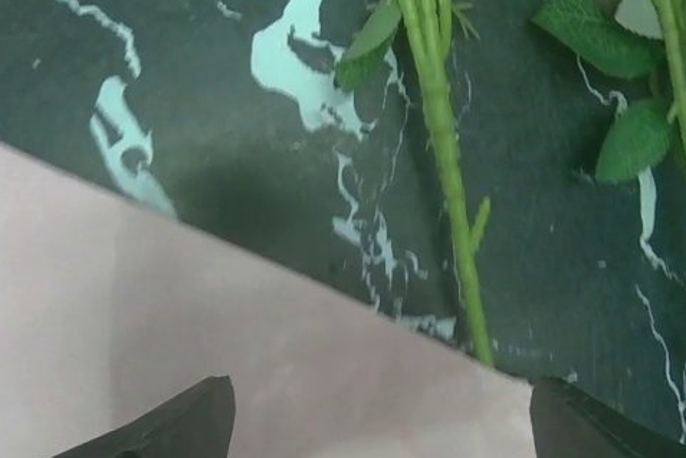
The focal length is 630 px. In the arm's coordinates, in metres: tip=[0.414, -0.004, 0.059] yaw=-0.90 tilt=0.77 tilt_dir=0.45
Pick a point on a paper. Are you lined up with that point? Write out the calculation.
Paper: at (9, 308)
Spot straight below the gripper: (353, 354)
Gap right in the picture ≈ -0.093 m
Gap up in the picture ≈ 0.018 m
Picture right, in the arm's axes = (cos(yaw), sin(yaw)) = (cos(-0.90), sin(-0.90)) = (0.622, -0.783)
Picture up, in the arm's axes = (-sin(yaw), cos(yaw)) = (0.783, 0.622)
Move = gap right × picture right + gap up × picture up = -0.093 × (0.622, -0.783) + 0.018 × (0.783, 0.622) = (-0.044, 0.084) m
New position = tip + move = (0.414, -0.004) + (-0.044, 0.084) = (0.370, 0.080) m
Distance to move = √((-0.044)² + 0.084²) = 0.095 m
Lined up (within 0.02 m)? 0.095 ≥ 0.02, so no
